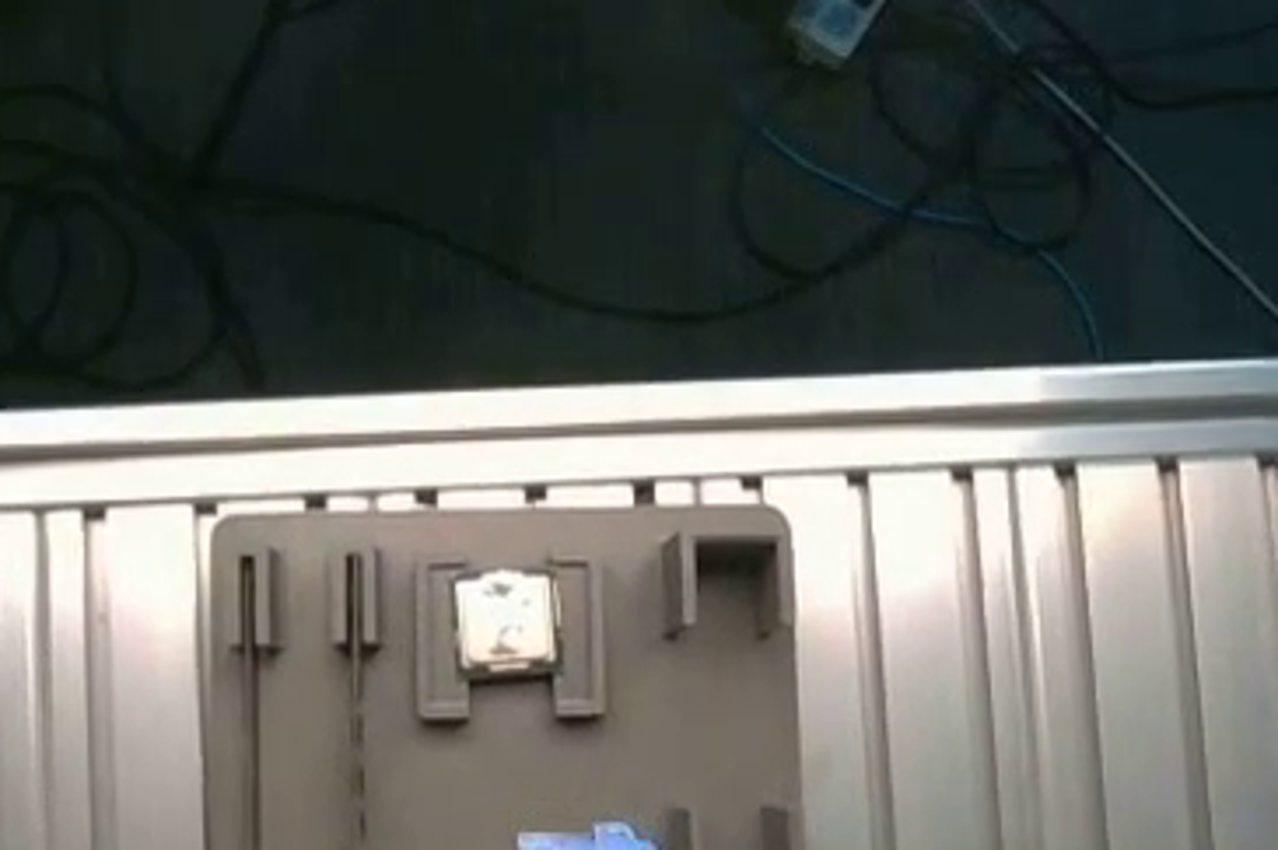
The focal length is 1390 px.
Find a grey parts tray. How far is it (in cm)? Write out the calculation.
Position in the image: (446, 683)
Endpoints: (211, 829), (796, 810)
Size in the image = √((796 - 211)² + (829 - 810)²) = 585 px
Physical size ≈ 20.1 cm
Distance from the camera = focal length × physical size / size in the image = 1390 × 20.1 / 585 = 47.8 cm
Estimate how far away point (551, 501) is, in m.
0.507
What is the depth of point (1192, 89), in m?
1.425
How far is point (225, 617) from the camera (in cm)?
46.8
